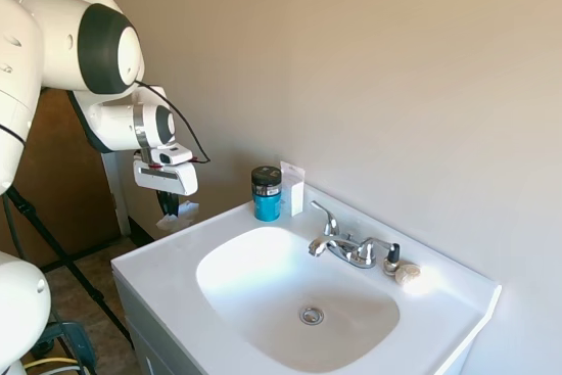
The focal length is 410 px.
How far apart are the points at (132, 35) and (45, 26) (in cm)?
9.0
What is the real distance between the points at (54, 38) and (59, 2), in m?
0.042
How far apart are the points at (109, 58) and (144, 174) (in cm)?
60.3
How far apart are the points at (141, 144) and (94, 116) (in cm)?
11.1
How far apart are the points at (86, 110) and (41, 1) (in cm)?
31.6
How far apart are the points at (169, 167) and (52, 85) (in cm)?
46.2
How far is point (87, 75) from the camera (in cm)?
47.2
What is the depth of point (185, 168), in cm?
96.5
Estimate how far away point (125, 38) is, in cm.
47.8
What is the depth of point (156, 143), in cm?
87.5
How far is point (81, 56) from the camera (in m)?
0.457
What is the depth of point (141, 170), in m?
1.044
